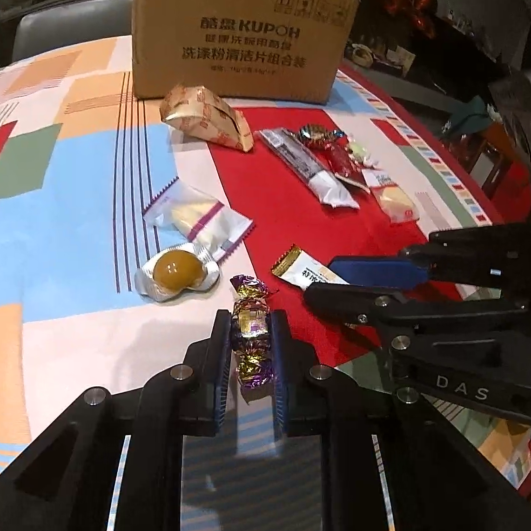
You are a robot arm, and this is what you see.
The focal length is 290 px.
Measured across, the brown-yellow egg-shaped snack at column 177, row 270 comes to 2.8 cm.
The camera sees the brown-yellow egg-shaped snack at column 177, row 270 at a depth of 14.6 cm.
The cardboard box at column 234, row 33 has a depth from the camera of 22.9 cm.
